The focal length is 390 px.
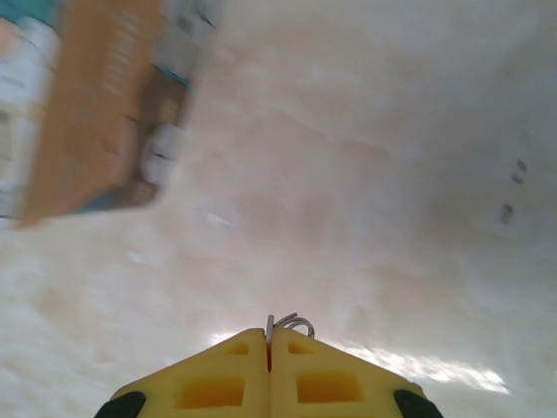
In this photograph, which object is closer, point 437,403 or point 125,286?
point 437,403

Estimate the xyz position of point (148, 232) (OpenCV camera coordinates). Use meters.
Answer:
(-0.065, 0.012, 0.192)

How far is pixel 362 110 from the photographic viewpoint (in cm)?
14.6

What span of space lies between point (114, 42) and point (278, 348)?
0.363 feet

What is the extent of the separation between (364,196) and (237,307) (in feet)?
0.247

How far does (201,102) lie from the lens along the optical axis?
0.173 meters

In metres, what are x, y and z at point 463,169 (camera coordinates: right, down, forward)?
(0.063, -0.013, 0.134)

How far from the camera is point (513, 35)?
12.5cm

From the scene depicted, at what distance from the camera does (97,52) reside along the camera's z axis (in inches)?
4.82

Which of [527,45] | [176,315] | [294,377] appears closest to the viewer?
[294,377]

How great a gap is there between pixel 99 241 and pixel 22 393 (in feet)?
0.427

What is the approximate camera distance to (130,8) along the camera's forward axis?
0.416 feet

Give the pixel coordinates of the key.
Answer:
(288, 323)

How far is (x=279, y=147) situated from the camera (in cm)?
16.0

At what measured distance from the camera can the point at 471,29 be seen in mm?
129

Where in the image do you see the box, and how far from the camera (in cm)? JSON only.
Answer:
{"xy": [65, 80], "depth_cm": 11.6}

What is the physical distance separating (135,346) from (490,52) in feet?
0.668

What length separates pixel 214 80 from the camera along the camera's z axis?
169mm

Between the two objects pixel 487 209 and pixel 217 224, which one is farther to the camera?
pixel 217 224
